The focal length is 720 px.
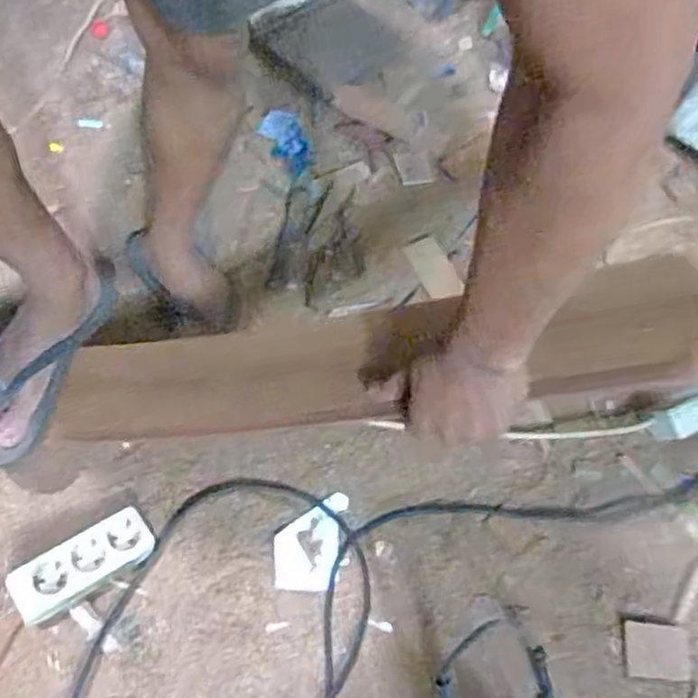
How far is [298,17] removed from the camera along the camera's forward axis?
1207 mm

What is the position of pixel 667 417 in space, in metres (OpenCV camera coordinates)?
(0.383, 0.083, 0.898)

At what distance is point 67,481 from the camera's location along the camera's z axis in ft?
2.775

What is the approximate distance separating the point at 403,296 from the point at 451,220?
14.7 cm

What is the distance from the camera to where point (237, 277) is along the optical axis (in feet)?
3.290

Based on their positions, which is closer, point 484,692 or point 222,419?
point 484,692

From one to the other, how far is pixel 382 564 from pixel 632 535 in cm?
29.4

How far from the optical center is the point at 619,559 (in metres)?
0.855

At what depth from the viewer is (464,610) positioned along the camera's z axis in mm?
819

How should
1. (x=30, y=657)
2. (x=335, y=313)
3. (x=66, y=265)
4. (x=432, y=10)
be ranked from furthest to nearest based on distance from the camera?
1. (x=432, y=10)
2. (x=335, y=313)
3. (x=66, y=265)
4. (x=30, y=657)

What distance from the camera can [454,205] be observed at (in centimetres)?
109.8

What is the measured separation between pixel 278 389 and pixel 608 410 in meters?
0.428

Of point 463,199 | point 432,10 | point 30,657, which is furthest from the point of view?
point 432,10

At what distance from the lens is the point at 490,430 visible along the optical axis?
560mm

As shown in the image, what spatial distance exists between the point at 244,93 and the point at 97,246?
33.9 cm

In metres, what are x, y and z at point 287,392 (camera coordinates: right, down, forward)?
(-0.082, 0.057, 0.936)

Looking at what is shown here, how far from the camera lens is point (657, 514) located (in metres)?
0.885

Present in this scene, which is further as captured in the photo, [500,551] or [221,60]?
[221,60]

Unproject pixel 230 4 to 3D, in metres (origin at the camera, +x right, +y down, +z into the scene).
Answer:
(-0.195, -0.566, 1.155)

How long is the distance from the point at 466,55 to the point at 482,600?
0.897 m

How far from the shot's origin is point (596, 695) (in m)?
0.796

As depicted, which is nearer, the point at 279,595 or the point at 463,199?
the point at 279,595

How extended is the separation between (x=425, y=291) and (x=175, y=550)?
0.479 metres
